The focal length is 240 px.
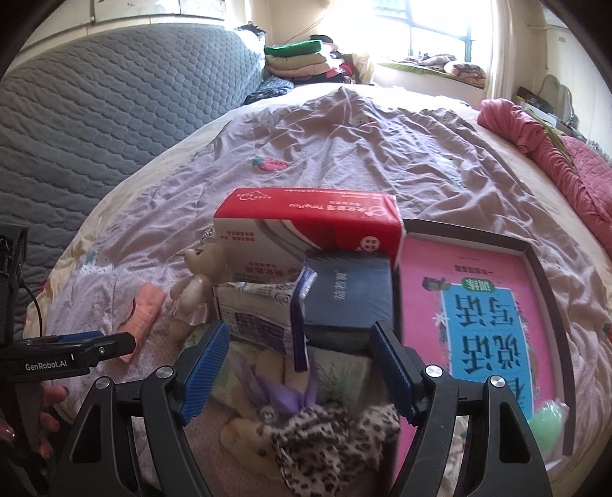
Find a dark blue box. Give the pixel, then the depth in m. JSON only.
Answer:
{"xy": [347, 302], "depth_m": 0.164}

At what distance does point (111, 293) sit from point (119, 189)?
0.38 meters

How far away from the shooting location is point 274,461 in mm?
115

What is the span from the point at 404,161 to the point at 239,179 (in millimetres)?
338

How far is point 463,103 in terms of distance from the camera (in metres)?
1.25

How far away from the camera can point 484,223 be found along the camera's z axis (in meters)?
0.28

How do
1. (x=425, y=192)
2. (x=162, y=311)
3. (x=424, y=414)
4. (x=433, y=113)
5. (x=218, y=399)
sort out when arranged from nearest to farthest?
1. (x=424, y=414)
2. (x=218, y=399)
3. (x=162, y=311)
4. (x=425, y=192)
5. (x=433, y=113)

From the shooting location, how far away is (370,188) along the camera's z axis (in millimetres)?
366

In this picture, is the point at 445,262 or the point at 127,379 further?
the point at 445,262

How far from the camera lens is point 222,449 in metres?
0.14

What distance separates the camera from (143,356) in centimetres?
19.3

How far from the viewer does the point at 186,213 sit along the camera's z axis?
350 millimetres

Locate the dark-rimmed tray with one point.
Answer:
[535, 264]

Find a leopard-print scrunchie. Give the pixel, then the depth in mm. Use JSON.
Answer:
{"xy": [328, 439], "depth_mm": 107}

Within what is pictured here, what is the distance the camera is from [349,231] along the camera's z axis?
0.19m

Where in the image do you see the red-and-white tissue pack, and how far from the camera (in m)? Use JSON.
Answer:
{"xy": [306, 221], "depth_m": 0.199}

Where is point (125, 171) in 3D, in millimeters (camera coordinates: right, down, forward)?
(-495, -253, 492)

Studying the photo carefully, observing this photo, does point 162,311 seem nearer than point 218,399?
No

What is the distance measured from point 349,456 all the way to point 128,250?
1.279 ft

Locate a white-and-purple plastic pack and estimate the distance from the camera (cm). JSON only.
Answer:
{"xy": [256, 317], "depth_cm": 15.8}

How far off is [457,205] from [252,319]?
12.98 inches

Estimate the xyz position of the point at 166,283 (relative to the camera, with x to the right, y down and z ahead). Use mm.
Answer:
(-165, 26, 256)

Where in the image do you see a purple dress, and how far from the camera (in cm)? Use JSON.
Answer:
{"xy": [267, 390], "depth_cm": 13.4}
